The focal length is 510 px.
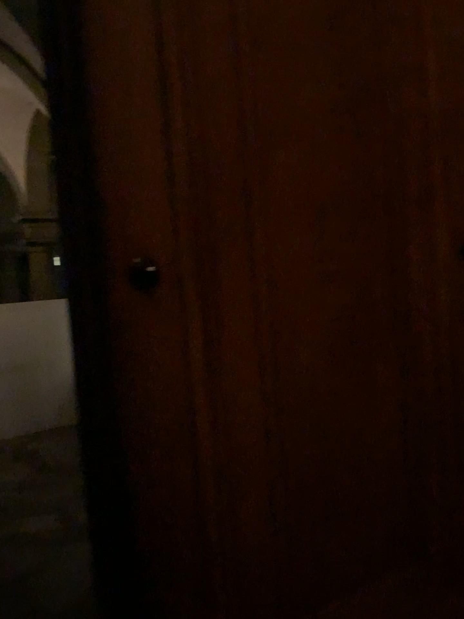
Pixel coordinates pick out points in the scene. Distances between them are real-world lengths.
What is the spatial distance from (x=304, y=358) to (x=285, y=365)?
0.06 m

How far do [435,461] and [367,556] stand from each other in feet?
1.06

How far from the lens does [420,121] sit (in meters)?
1.43

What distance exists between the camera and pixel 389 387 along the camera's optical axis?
1384 millimetres

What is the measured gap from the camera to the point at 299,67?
120 centimetres

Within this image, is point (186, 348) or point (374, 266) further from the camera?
point (374, 266)

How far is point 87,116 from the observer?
916 millimetres

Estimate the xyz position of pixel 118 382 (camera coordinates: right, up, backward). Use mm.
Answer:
(-206, -145, -942)

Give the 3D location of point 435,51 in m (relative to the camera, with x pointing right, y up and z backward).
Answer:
(0.57, 0.71, -1.45)

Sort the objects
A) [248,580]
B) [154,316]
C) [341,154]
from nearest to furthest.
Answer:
[154,316] → [248,580] → [341,154]

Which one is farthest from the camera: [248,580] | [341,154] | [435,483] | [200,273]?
[435,483]

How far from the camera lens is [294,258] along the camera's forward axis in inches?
46.9

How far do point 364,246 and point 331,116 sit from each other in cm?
33

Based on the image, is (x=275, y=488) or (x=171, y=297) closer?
(x=171, y=297)

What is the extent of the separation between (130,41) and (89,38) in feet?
0.23

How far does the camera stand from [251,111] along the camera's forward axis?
3.66ft

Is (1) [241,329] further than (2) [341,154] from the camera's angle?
No

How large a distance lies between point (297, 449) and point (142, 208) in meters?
0.67

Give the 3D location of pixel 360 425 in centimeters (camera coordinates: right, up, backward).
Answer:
(33, -31, -131)

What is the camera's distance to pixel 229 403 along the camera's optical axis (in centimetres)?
107

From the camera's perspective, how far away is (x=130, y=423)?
957 millimetres

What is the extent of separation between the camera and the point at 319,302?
48.7 inches

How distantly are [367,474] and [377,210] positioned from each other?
0.69m
